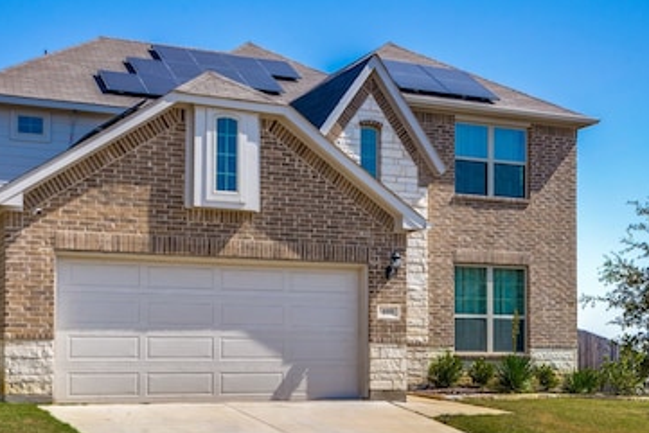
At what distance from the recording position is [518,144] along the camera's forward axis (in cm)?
2659

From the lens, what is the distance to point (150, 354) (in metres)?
18.7

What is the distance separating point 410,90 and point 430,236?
3205 mm

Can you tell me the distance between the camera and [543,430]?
726 inches

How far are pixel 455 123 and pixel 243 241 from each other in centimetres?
811

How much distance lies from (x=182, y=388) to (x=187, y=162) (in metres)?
3.72

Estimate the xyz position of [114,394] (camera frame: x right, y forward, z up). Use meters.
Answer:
(-3.35, 18.45, -2.84)

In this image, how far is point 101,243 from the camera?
1828 cm

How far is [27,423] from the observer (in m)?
15.9

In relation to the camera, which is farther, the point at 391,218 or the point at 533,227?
the point at 533,227

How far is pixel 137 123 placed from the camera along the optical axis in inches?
732

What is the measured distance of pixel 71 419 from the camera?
16.6 meters

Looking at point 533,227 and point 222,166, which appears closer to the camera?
point 222,166

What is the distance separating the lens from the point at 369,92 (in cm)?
2425

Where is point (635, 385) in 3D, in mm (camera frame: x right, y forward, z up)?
(4974, 18208, -2702)

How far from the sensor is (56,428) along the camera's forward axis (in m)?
15.6

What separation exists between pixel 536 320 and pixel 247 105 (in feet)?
32.9

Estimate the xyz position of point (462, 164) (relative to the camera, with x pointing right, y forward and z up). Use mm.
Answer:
(3119, 25856, 1175)

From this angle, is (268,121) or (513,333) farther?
(513,333)

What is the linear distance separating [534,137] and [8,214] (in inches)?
522

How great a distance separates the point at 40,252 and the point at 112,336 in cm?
179
